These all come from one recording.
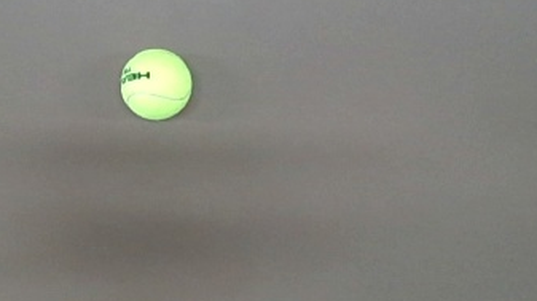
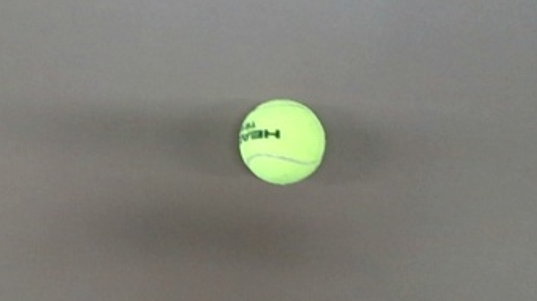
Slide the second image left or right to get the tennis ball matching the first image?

left

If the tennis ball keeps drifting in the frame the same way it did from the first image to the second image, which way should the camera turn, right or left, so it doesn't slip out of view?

right

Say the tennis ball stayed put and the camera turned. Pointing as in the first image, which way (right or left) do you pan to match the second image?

left

